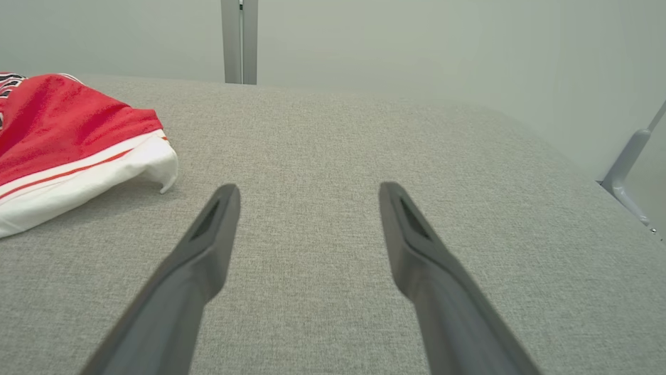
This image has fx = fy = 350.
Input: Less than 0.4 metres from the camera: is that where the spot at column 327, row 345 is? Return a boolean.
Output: True
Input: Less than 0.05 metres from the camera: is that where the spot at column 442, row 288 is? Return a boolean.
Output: False
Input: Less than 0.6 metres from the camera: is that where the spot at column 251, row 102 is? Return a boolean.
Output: True
